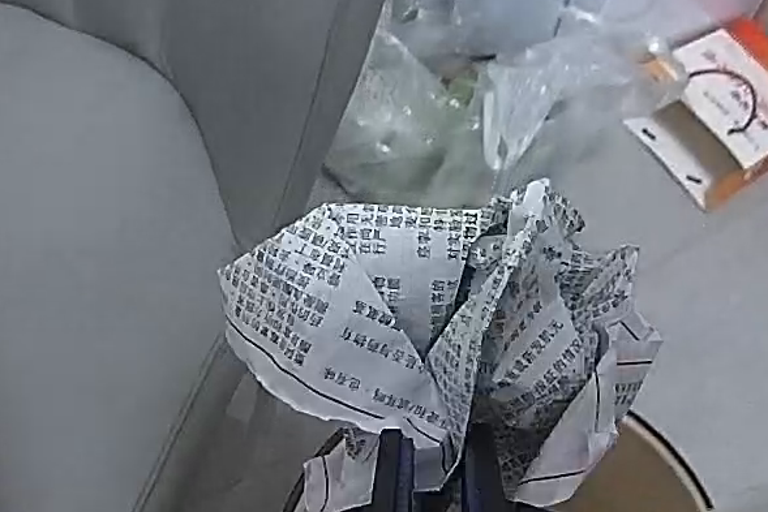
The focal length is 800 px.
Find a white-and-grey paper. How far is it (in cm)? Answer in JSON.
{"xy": [374, 317], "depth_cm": 12.3}
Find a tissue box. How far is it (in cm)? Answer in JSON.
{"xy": [751, 106], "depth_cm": 104.5}
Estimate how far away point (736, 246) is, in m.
1.052
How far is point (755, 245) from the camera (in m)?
1.062
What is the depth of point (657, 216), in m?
1.052
